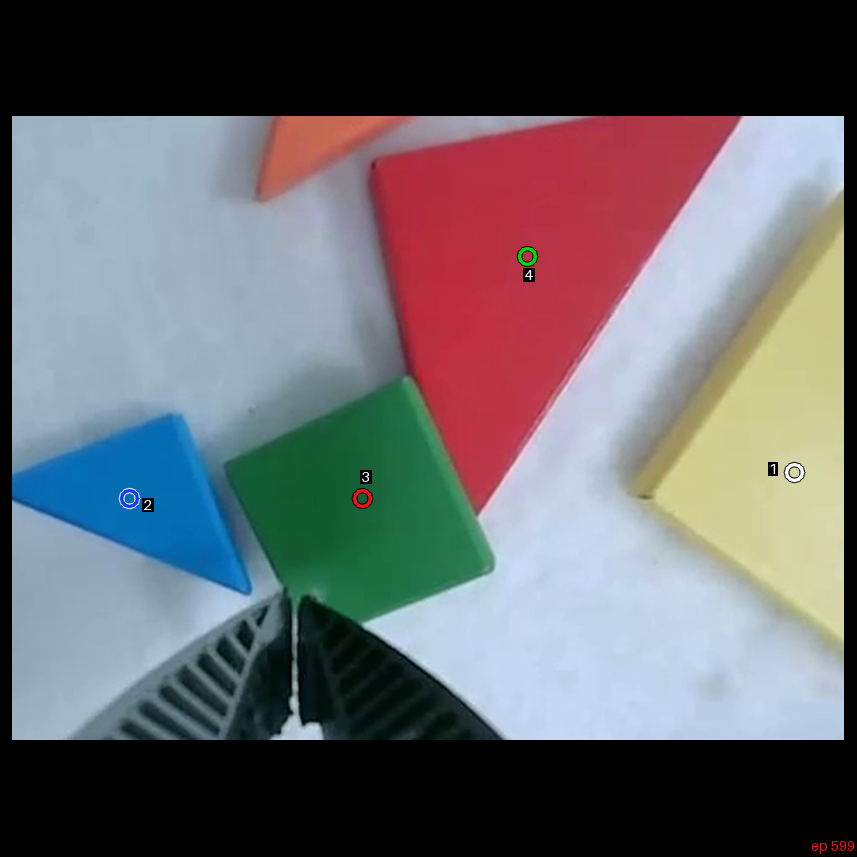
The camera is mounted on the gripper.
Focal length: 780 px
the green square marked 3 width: 33 mm.
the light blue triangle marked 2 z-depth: 128 mm.
